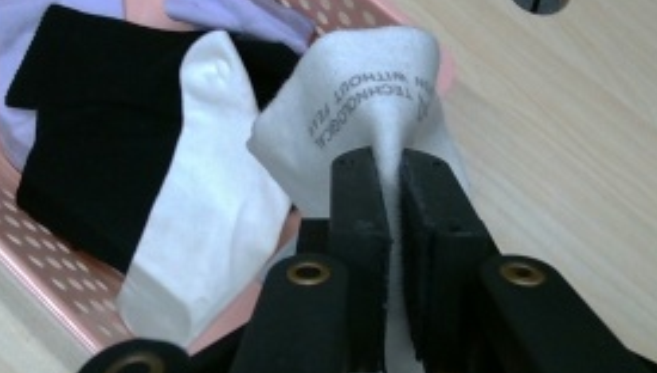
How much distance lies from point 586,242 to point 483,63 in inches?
5.28

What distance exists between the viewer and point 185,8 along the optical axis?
32.1 cm

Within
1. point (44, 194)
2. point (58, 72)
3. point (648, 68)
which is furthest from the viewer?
point (648, 68)

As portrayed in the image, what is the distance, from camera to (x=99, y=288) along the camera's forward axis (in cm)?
27.3

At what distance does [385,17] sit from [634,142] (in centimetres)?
20.0

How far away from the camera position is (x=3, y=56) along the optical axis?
32.5 centimetres

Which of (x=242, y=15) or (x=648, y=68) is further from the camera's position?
(x=648, y=68)

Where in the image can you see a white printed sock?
[361, 99]

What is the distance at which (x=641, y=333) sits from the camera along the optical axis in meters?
0.312

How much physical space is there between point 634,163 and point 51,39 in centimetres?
38.4

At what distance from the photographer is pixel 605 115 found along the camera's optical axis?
1.132ft

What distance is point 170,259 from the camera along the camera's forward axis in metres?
0.287

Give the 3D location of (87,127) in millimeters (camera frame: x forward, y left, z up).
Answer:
(292, 135, 33)

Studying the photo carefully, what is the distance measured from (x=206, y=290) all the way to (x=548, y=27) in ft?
0.944

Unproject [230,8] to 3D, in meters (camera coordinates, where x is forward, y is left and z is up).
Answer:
(0.321, 0.061, 0.112)

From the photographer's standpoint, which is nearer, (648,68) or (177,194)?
(177,194)

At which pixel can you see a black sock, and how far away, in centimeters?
[91, 125], 29.3 centimeters

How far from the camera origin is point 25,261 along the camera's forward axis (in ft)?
0.745

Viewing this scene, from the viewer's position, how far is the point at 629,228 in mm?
327
